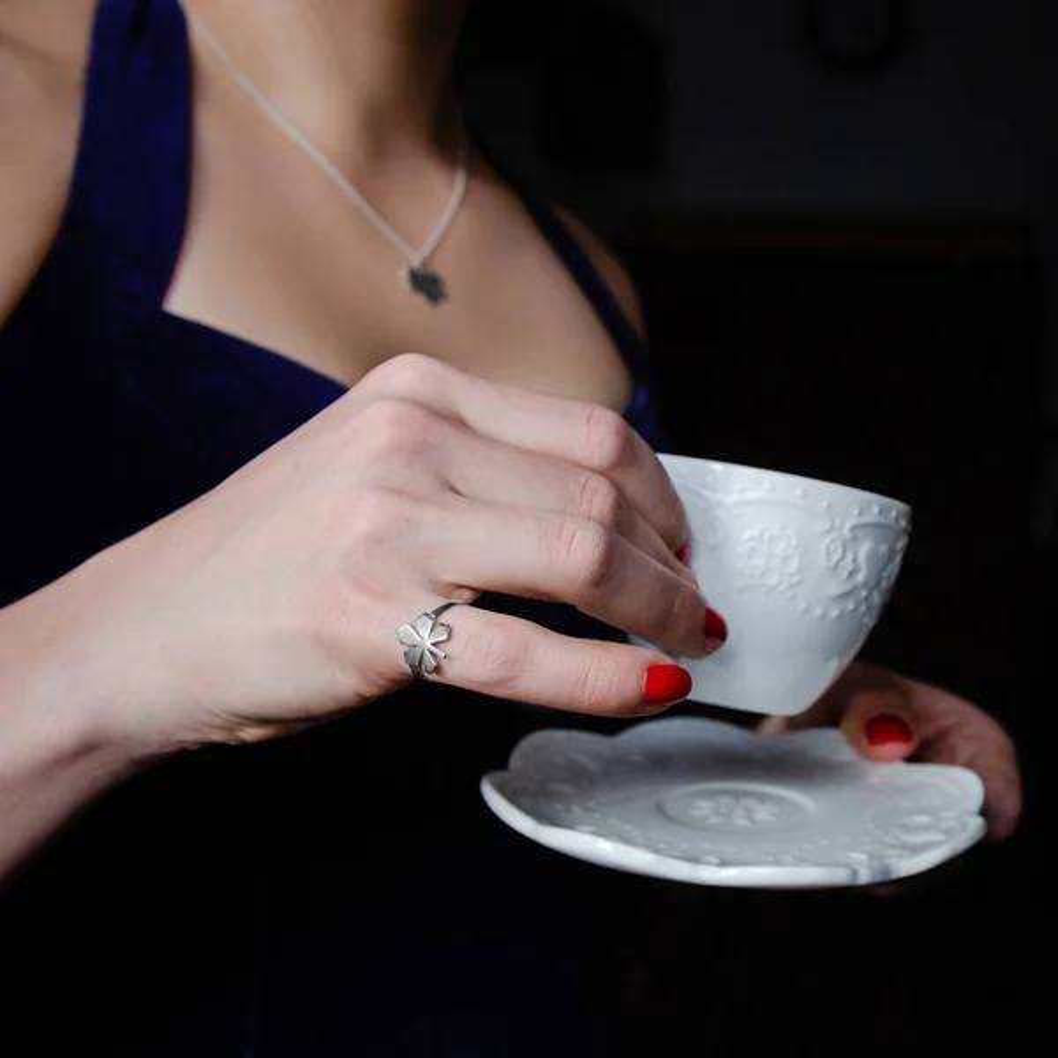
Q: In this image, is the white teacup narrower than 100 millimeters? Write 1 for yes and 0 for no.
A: 1
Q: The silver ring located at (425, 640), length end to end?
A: about 18 millimeters
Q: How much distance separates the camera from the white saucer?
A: about 567 millimeters
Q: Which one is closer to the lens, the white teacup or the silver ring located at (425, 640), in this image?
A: the silver ring
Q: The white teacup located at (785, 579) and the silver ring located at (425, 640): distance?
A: about 136 millimeters
